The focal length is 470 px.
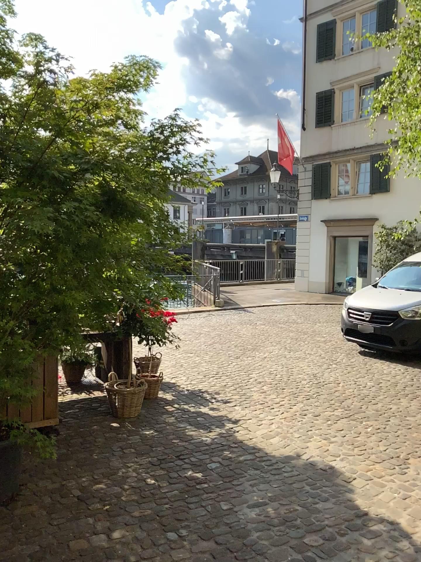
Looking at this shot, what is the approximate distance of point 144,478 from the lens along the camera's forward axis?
3.25 meters

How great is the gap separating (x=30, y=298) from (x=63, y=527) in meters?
1.34

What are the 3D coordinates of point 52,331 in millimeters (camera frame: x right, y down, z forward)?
(-1060, 348, 3107)

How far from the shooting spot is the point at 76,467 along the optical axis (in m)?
3.40

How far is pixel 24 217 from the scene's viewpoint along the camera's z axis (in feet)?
7.84

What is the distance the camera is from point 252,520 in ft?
8.95

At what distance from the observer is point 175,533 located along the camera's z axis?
2.59 metres

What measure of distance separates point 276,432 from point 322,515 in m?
1.36

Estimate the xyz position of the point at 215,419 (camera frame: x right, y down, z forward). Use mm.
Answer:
(34, 1353, 4504)

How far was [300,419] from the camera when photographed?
4457mm

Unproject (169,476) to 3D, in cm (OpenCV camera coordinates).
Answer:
(-30, 139, 329)

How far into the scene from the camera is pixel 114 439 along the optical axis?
3.97 metres

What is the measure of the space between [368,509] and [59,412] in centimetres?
307

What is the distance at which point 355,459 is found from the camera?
3592 mm

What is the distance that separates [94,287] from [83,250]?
30 cm

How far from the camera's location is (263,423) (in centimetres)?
438
